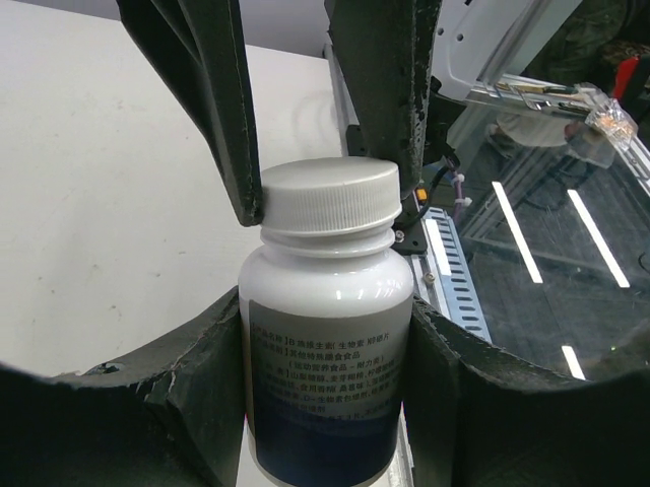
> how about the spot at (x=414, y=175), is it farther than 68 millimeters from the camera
yep
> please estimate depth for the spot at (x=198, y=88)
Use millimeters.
108 millimeters
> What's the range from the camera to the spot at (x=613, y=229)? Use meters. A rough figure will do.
0.55 meters
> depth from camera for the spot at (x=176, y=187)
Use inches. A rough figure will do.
16 inches
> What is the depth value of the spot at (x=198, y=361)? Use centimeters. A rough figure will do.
8 centimeters
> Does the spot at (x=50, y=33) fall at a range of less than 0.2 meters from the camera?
nope
